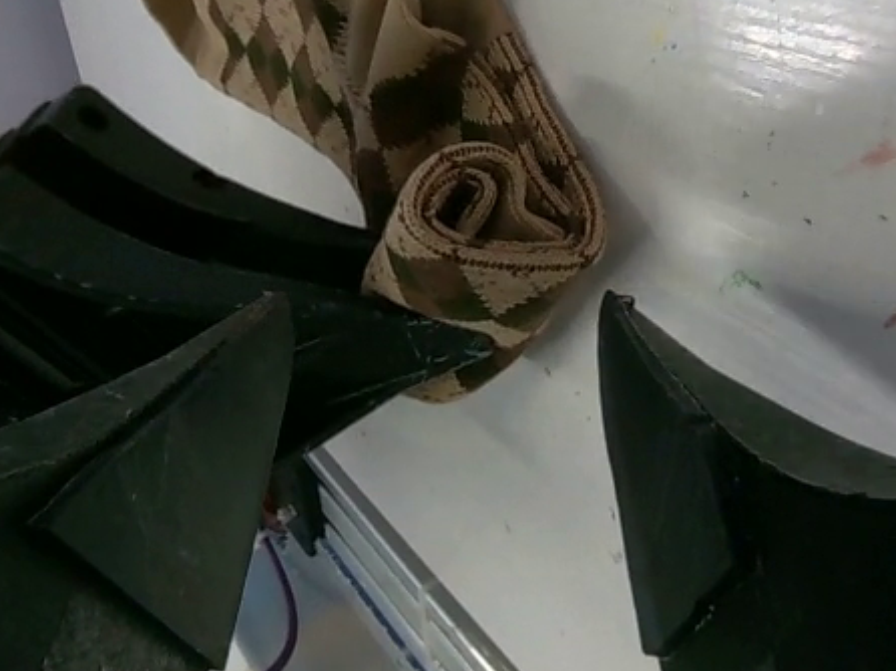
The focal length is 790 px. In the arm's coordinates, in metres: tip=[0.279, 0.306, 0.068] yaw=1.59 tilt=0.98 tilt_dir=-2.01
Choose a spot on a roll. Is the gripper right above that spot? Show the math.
Roll: at (487, 211)
Spot straight below the gripper: (572, 261)
Error right in the picture ≈ -0.016 m
Error up in the picture ≈ 0.009 m
Picture right, in the arm's axes = (cos(yaw), sin(yaw)) = (cos(1.59), sin(1.59)) = (-0.019, 1.000)
Picture up, in the arm's axes = (-sin(yaw), cos(yaw)) = (-1.000, -0.019)
Move = error right × picture right + error up × picture up = -0.016 × (-0.019, 1.000) + 0.009 × (-1.000, -0.019) = (-0.009, -0.016) m
Goal = tip + move = (0.279, 0.306) + (-0.009, -0.016) = (0.270, 0.290) m
Distance to move = √((-0.009)² + (-0.016)²) = 0.018 m
Lined up (within 0.02 m)? 0.018 < 0.02, so yes
